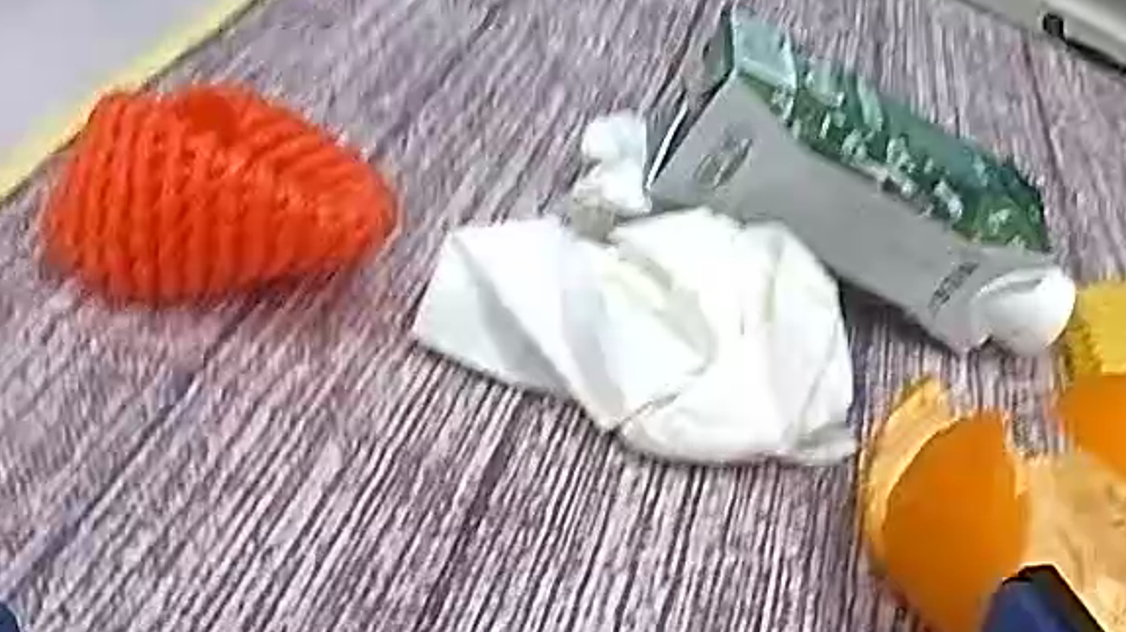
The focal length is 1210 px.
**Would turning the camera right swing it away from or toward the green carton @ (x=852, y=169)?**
toward

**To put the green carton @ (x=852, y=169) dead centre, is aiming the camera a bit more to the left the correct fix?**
no

